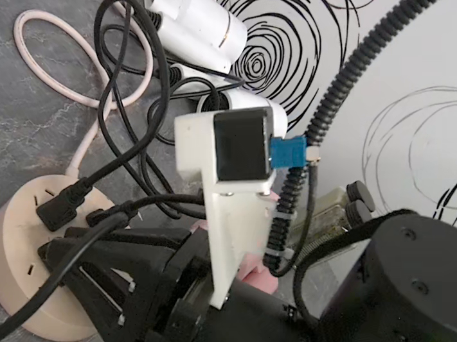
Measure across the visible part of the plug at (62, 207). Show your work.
Real span ≈ 3.8 cm
Opposite edges: (42, 222), (91, 188)
Apparent span = √((91 - 42)² + (222 - 188)²) = 60 px
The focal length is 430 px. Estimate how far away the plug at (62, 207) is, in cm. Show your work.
Distance from the camera = focal length × real span / apparent span = 430 × 3.8 / 60 = 27.2 cm
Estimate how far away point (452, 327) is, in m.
0.150
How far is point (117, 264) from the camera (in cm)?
23.5
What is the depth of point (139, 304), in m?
0.229
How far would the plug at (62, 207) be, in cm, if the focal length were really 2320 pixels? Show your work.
Distance from the camera = focal length × real span / apparent span = 2320 × 3.8 / 60 = 146.9 cm
